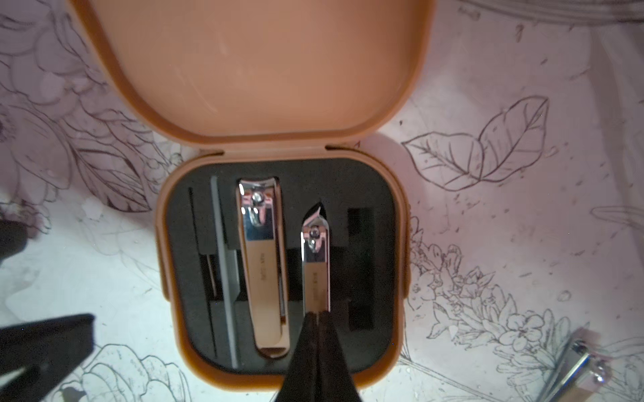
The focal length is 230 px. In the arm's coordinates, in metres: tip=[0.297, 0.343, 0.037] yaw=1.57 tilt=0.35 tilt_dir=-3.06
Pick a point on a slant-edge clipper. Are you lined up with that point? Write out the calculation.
Slant-edge clipper: at (315, 258)
Going straight down, the gripper lands at: (319, 292)
Gap right in the picture ≈ -0.002 m
Gap up in the picture ≈ 0.025 m
Picture right, in the arm's axes = (cos(yaw), sin(yaw)) = (cos(1.57), sin(1.57)) = (0.001, 1.000)
Picture up, in the arm's axes = (-sin(yaw), cos(yaw)) = (-1.000, 0.001)
Move = gap right * picture right + gap up * picture up = -0.002 * (0.001, 1.000) + 0.025 * (-1.000, 0.001) = (-0.025, -0.002) m
Goal = tip + move = (0.297, 0.343) + (-0.025, -0.002) = (0.272, 0.341) m
Length of the move = sqrt((-0.025)^2 + (-0.002)^2) = 0.025 m
Lined up (within 0.02 m)? 0.025 >= 0.02, so no
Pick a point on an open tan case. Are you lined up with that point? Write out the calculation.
Open tan case: at (160, 243)
Going straight down, the gripper lands at: (319, 292)
Gap right in the picture ≈ -0.069 m
Gap up in the picture ≈ 0.030 m
Picture right, in the arm's axes = (cos(yaw), sin(yaw)) = (cos(1.57), sin(1.57)) = (0.001, 1.000)
Picture up, in the arm's axes = (-sin(yaw), cos(yaw)) = (-1.000, 0.001)
Move = gap right * picture right + gap up * picture up = -0.069 * (0.001, 1.000) + 0.030 * (-1.000, 0.001) = (-0.030, -0.069) m
Goal = tip + move = (0.297, 0.343) + (-0.030, -0.069) = (0.267, 0.274) m
Length of the move = sqrt((-0.030)^2 + (-0.069)^2) = 0.075 m
Lined up (within 0.02 m)? 0.075 >= 0.02, so no
